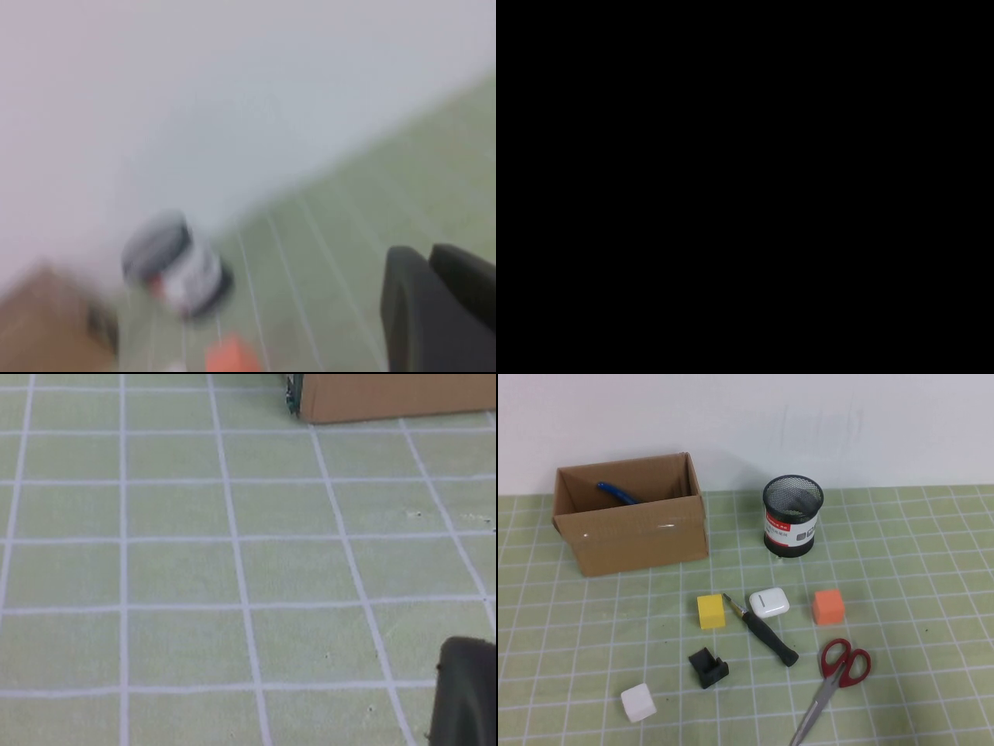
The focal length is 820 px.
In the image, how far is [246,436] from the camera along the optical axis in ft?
1.355

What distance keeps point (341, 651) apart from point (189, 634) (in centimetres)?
5.8

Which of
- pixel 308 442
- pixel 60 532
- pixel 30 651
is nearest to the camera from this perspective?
pixel 30 651

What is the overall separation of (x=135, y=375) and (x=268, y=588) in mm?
173

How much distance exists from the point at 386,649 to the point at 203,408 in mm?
176

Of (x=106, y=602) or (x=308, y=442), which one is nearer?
(x=106, y=602)

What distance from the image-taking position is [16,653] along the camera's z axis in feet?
0.990

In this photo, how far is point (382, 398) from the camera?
41.9 centimetres

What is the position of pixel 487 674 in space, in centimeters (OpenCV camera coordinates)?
(2.8, 1.3, 9.9)

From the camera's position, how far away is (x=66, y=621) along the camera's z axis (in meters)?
0.315

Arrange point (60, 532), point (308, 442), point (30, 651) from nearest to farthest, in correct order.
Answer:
point (30, 651) → point (60, 532) → point (308, 442)

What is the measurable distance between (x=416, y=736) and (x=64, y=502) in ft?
0.594

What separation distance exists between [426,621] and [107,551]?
0.436 feet

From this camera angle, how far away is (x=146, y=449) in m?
0.399

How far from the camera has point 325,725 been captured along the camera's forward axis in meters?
0.291

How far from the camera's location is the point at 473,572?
1.158 feet

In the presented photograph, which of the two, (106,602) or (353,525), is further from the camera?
(353,525)

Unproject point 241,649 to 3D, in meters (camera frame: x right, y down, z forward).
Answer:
(-0.003, 0.034, 0.312)

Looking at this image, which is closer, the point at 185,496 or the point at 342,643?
the point at 342,643

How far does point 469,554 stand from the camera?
0.361 m

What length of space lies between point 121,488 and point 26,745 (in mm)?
141

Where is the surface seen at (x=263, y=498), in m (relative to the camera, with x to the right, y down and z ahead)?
(0.008, -0.029, 0.379)

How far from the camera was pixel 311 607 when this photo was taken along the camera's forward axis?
13.02 inches
